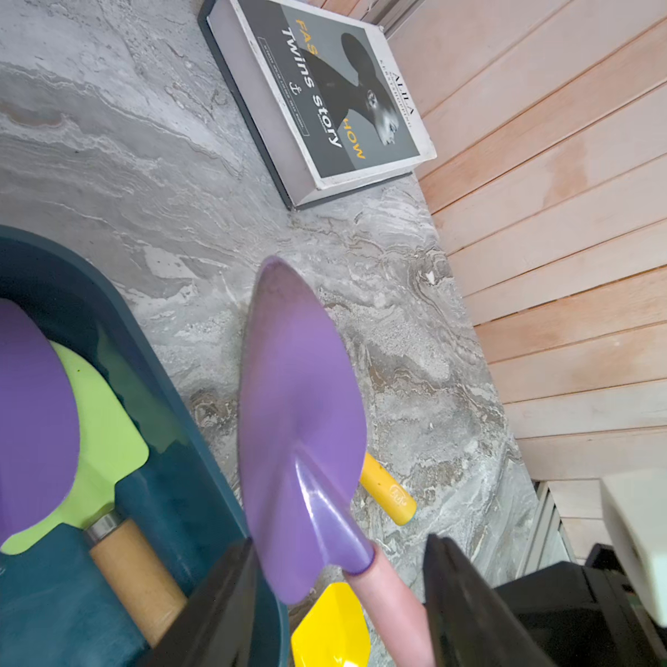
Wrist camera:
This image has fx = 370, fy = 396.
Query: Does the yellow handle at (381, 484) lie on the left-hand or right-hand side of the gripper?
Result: right
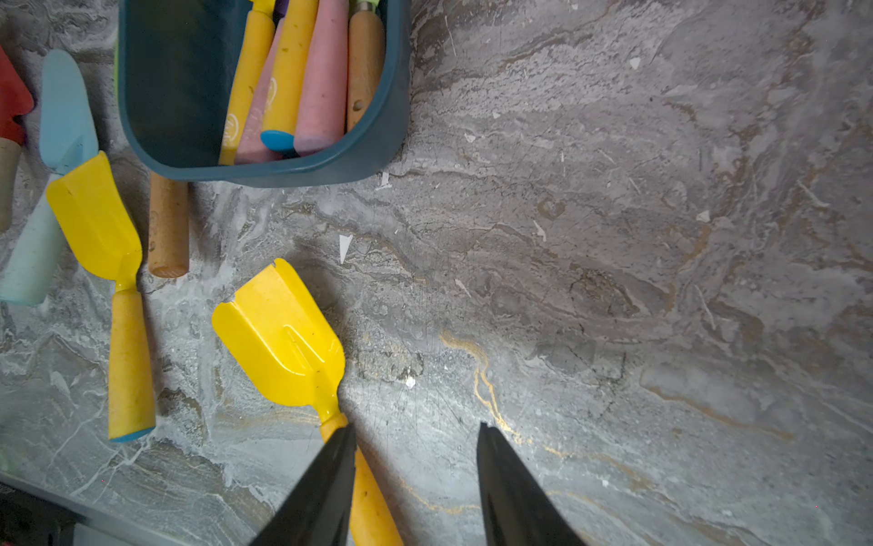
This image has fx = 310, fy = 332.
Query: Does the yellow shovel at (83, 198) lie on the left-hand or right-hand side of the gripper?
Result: left
